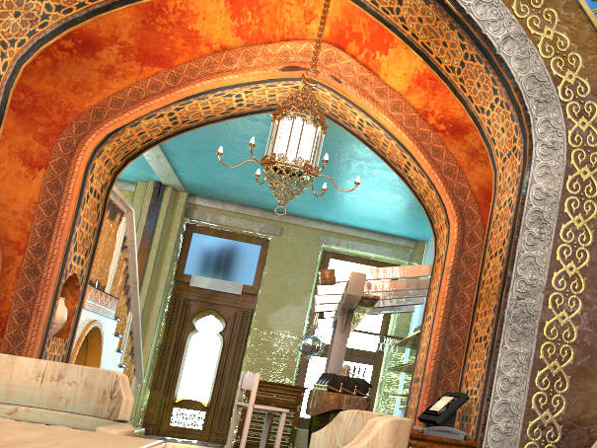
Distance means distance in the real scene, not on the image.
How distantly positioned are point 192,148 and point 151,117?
406 cm

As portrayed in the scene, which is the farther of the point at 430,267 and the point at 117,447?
the point at 430,267

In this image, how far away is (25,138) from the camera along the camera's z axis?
9024 mm

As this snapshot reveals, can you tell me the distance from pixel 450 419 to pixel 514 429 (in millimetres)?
703

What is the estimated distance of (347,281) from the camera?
9.99 metres

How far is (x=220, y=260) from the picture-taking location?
55.2ft

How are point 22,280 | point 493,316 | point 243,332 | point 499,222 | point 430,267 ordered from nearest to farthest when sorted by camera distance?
point 493,316 → point 499,222 → point 22,280 → point 430,267 → point 243,332

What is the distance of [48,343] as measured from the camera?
8937 millimetres

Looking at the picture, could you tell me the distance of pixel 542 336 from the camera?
5453 mm

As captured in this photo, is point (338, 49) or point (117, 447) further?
point (338, 49)

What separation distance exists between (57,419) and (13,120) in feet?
20.8

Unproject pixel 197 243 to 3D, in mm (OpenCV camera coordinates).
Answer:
(-1781, 388, 16902)

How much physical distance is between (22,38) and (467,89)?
3.11 m

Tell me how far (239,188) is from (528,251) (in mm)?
10353

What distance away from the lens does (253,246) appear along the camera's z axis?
1688 cm

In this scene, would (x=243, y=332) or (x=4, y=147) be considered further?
(x=243, y=332)

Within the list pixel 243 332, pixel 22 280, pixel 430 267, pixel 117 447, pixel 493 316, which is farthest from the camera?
pixel 243 332

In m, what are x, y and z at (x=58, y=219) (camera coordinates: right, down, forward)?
(-2.13, -0.01, 8.80)

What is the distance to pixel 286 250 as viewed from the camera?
16.7 meters

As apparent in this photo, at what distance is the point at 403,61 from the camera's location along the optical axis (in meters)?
8.99

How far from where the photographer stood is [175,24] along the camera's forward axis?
30.1 ft

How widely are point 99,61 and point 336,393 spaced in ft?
13.8

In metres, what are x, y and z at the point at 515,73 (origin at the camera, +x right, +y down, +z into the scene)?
(1.43, -1.04, 5.70)
